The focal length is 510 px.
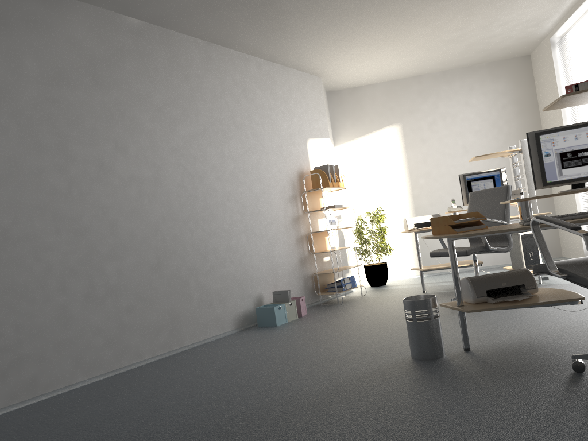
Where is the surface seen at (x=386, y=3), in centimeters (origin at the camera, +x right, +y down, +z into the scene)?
(90, -213, 500)

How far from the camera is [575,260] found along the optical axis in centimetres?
246

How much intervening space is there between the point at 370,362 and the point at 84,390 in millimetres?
1994

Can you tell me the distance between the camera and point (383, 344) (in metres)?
3.66

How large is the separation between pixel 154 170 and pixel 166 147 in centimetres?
28

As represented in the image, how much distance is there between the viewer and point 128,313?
4.11m

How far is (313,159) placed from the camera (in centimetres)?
664

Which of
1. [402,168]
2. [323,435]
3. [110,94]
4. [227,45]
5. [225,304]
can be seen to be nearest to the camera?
[323,435]

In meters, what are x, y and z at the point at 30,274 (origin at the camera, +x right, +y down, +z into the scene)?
(-1.82, 0.37, 3.52)

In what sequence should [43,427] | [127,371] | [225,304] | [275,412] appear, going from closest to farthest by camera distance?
[275,412], [43,427], [127,371], [225,304]

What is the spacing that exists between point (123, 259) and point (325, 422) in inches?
96.6

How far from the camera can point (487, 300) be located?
3142 millimetres

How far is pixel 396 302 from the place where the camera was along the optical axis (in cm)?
550

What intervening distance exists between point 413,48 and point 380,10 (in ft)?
4.65

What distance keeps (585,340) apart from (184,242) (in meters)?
3.24

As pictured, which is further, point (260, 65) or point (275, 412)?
point (260, 65)

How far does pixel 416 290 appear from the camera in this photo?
6.17 meters

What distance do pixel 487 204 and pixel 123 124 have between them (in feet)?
11.0

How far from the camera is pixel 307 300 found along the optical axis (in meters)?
6.11

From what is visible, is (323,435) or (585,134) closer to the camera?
(323,435)

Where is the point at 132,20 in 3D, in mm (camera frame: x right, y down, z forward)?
(-1436, -1784, 4541)

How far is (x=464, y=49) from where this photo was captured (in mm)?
6739

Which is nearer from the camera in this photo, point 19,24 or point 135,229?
point 19,24
